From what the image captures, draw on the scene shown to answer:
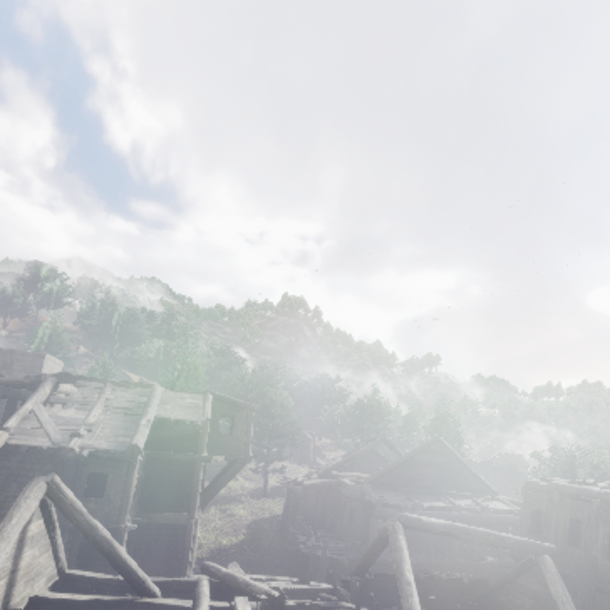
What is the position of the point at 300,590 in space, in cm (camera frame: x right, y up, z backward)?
(-9, -999, -1798)

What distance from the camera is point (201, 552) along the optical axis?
32163mm

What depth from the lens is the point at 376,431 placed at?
55.8 meters

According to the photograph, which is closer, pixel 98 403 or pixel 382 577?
pixel 382 577

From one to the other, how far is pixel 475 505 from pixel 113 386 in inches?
773

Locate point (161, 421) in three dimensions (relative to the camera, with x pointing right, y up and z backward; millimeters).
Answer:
(-7400, -6543, -30006)

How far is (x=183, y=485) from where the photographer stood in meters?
27.2

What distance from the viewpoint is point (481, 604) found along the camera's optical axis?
56.5ft

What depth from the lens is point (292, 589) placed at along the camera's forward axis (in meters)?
18.0

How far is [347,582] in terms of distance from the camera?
17.2 m

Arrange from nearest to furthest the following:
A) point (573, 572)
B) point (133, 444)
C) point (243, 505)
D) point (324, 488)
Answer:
point (573, 572) < point (133, 444) < point (324, 488) < point (243, 505)

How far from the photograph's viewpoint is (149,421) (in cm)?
2441

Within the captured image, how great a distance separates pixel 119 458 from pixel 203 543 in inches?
534

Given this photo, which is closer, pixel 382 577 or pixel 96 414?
pixel 382 577

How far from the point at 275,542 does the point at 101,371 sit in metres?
28.1

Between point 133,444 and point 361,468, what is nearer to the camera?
point 133,444

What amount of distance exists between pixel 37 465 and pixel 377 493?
15483 mm

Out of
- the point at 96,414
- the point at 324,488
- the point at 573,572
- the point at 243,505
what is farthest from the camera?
the point at 243,505

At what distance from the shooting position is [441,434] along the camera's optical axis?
156ft

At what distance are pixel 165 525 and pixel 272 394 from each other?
20764 millimetres

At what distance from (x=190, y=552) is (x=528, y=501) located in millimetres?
15094

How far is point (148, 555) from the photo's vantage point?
2612cm

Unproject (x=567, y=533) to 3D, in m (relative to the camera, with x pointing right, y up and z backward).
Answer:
(9.36, -8.31, -17.25)
